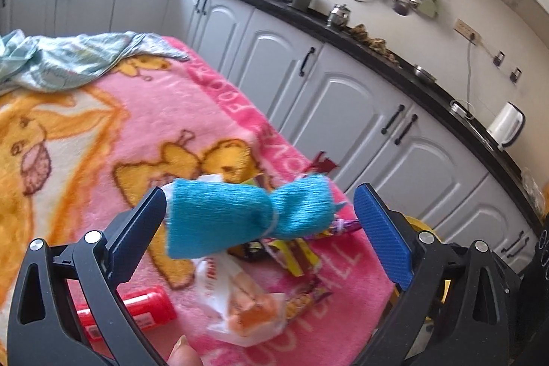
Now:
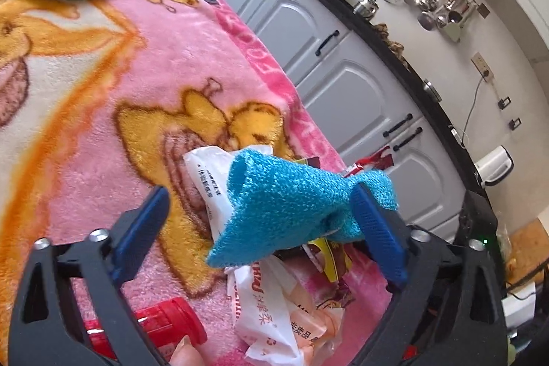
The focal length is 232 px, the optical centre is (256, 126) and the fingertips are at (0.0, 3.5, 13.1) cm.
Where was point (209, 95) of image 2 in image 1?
[183, 144]
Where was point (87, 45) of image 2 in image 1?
[86, 126]
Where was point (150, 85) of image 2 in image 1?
[136, 146]
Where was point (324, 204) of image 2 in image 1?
[233, 208]
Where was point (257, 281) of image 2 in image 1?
[211, 271]
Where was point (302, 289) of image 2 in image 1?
[245, 276]
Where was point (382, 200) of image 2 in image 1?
[313, 199]
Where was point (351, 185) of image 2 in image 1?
[282, 192]
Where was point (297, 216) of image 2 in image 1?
[212, 217]
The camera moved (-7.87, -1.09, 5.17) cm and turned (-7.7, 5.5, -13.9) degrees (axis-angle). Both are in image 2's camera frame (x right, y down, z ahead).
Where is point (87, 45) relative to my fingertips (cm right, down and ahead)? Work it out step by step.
Same point in image 1: (86, 126)
Lens distortion: too large to triangulate
Estimated depth ≈ 18.2 cm
Right of the camera ≈ -17.5 cm
Down from the camera ≈ -8.4 cm
Offset = (right, down, depth) - fingertips = (-17.5, -8.4, 18.2) - (0.0, 3.5, 13.1) = (-17.5, -11.9, 5.1) cm
Is that point where the fingertips would close? no
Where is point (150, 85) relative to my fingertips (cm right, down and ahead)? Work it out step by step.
Same point in image 1: (136, 146)
Lens distortion: too large to triangulate
Estimated depth ≈ 20.9 cm
Right of the camera ≈ -10.5 cm
Down from the camera ≈ -4.0 cm
Offset = (right, down, depth) - fingertips = (-10.5, -4.0, 20.9) - (0.0, 3.5, 13.1) = (-10.5, -7.5, 7.8) cm
Is that point where the fingertips would close? no
